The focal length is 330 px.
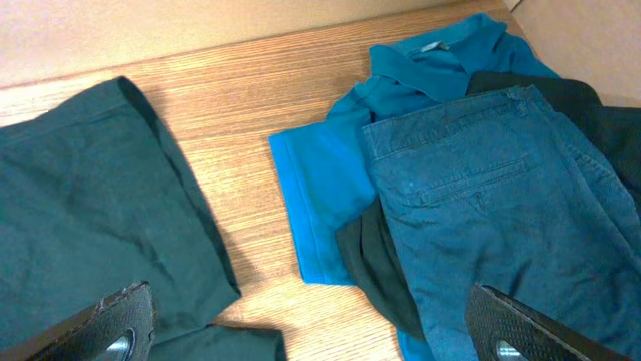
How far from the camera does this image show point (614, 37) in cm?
38.7

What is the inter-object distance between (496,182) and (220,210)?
29.9 centimetres

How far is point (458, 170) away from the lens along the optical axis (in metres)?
0.355

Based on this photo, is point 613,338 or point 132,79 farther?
point 132,79

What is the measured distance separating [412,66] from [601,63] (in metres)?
0.241

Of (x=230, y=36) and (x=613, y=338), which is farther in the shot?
(x=230, y=36)

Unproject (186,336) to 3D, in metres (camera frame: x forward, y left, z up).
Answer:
(0.295, 0.119, -0.143)

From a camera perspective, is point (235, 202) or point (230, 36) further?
point (230, 36)

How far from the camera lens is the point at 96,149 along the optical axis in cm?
34.0

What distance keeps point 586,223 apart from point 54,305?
0.532 m

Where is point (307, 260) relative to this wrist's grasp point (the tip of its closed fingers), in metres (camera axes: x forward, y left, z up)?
(0.231, 0.009, -0.046)

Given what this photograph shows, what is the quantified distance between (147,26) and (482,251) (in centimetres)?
41.8

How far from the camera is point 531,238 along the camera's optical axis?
1.108 feet

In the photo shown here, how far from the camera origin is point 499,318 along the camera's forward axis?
0.080 meters

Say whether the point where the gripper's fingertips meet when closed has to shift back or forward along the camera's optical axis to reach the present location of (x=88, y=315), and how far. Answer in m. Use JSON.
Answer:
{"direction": "back", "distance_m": 0.026}

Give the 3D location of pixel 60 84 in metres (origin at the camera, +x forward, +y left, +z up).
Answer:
(0.361, 0.288, 0.106)

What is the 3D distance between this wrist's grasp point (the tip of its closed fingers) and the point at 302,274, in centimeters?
23.5

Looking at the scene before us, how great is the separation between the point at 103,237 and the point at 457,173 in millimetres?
368

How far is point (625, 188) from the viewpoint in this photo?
1.139 feet

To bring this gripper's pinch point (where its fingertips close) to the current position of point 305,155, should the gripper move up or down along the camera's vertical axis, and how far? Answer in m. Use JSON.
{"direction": "up", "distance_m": 0.061}

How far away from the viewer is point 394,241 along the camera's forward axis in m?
0.325

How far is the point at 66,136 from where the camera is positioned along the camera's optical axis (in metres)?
0.340

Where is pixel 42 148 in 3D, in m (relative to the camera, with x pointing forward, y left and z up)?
(0.333, 0.285, 0.032)

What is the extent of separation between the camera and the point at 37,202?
0.316m

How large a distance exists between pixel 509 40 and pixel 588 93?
120mm
